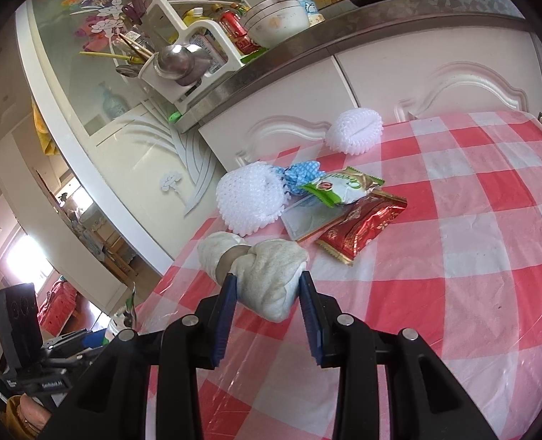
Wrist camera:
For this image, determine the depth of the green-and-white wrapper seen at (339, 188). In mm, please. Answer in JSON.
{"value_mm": 198}

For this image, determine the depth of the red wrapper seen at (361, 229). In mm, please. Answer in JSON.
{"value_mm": 162}

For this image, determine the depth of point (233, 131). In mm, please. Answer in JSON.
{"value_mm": 493}

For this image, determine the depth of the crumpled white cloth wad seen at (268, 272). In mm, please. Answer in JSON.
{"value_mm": 112}

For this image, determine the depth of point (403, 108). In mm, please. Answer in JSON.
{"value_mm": 283}

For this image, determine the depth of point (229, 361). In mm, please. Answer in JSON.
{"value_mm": 151}

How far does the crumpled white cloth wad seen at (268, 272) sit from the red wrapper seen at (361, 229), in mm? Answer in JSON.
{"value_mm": 90}

